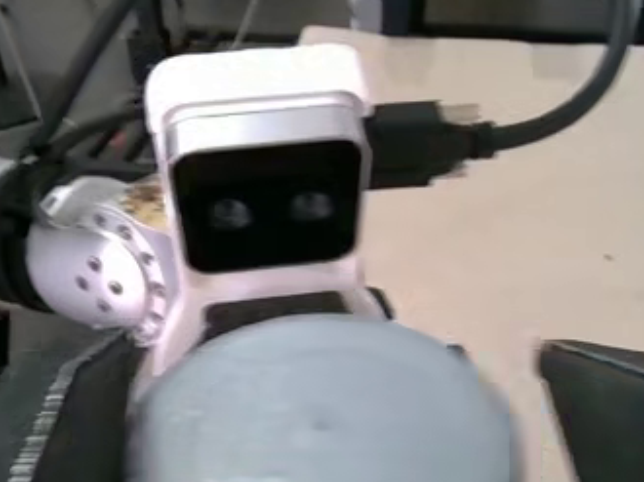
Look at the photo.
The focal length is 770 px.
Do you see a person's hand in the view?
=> No, no hand is visible.
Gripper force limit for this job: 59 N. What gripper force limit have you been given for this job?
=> 59 N
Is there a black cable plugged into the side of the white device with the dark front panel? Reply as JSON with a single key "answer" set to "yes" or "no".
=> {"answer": "yes"}
In this picture, how far from the camera is the point at pixel (319, 445)?
=> The camera is 87 millimeters from the point at pixel (319, 445).
Determine whether the surface at (159, 436) is positioned at a distance of less than 40 millimeters from the camera.
=> No
Can you tell how much farther the camera is from the surface at (118, 248) than from the surface at (481, 434)?
=> Roughly 190 millimeters.
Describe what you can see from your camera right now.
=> A white device with a glossy dark front panel stands near the middle of the view, with a black cable plugged into its side and a white, round mechanical part with small holes beside it. A large, blurry, rounded grey object fills the bottom of the view, with dark parts at the left and right edges. Behind them are a pale tabletop and some dark cables and equipment.
